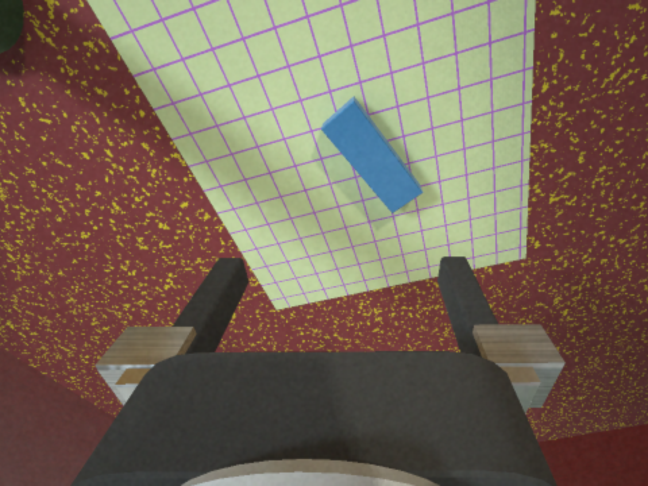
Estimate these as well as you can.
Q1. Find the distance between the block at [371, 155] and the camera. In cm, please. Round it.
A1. about 22cm

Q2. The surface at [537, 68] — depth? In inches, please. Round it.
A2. about 8in

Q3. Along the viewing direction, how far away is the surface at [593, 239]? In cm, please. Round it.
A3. about 26cm

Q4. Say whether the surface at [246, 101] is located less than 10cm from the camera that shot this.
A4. no

